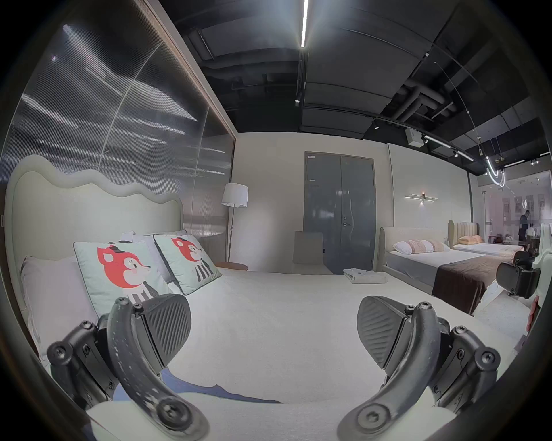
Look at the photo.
### the depth at the surface at 243,135?
approx. 303 centimetres

### the depth at the surface at 352,160?
approx. 286 centimetres

### the depth at the surface at 371,279?
approx. 103 centimetres

### the depth at the surface at 408,171?
approx. 274 centimetres

